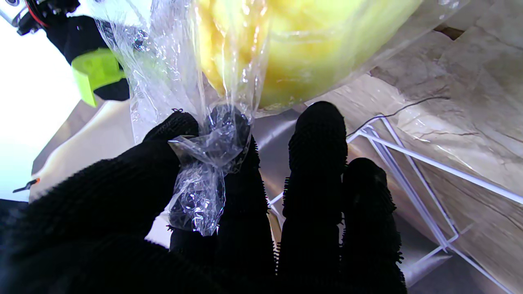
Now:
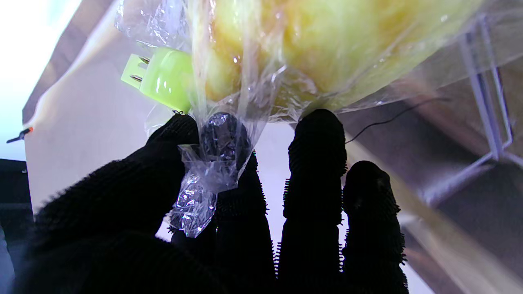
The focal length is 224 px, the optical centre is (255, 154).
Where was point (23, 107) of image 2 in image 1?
[35, 159]
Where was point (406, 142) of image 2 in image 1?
hidden
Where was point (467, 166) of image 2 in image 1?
[428, 255]
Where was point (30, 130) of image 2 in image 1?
[37, 180]
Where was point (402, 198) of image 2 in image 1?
hidden
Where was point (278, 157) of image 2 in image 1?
hidden
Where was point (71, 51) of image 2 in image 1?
[87, 113]
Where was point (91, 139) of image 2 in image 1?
hidden
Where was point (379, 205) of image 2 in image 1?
on the gripper
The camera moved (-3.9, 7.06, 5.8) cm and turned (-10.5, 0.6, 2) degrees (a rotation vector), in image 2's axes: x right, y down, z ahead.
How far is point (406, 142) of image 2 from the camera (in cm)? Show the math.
Same point in image 1: hidden, so can't triangulate
Estimated depth ≈ 38.7 cm
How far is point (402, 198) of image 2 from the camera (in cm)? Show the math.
Same point in image 1: hidden, so can't triangulate
Estimated depth ≈ 37.2 cm
